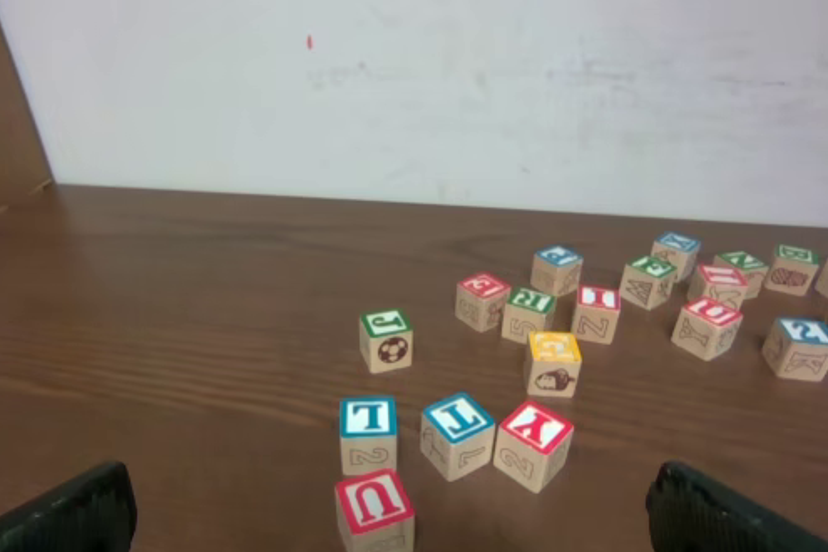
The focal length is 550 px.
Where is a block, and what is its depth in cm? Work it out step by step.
Location: (534, 442)
Endpoints: (512, 477), (553, 411)
Apparent size = sqrt((553 - 512)^2 + (477 - 411)^2) = 78 px
Physical size ≈ 4.2 cm
Depth = focal length * physical size / apparent size = 550 * 4.2 / 78 = 29.6 cm
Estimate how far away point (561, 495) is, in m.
0.289
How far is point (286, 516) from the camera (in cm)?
28.0
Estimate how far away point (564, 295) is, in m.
0.454
